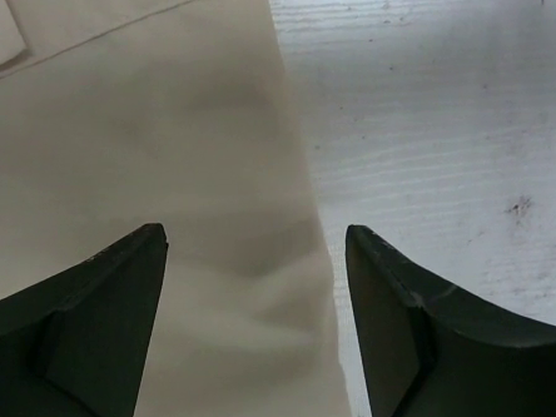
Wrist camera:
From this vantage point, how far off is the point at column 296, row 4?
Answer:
179 millimetres from the camera.
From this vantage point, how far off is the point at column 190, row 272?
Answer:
182 millimetres from the camera.
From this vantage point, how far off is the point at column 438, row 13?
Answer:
179 millimetres from the camera.
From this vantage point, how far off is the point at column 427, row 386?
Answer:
75 millimetres from the camera.
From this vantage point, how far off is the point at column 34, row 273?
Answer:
184 millimetres from the camera.
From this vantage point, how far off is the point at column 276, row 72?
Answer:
170 millimetres from the camera.
